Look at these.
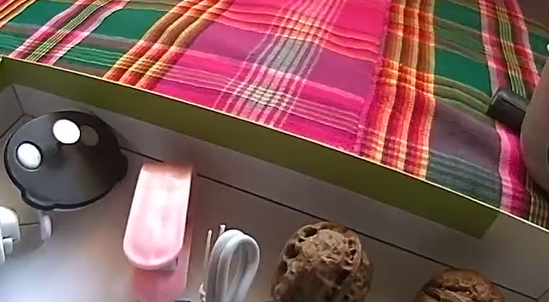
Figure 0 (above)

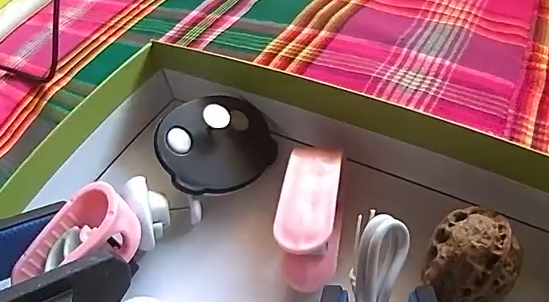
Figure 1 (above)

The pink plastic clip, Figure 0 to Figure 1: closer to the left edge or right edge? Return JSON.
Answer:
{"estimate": "right edge"}
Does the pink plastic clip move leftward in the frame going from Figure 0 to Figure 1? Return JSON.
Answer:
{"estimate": "no"}
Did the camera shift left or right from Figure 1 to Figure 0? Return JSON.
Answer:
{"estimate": "right"}
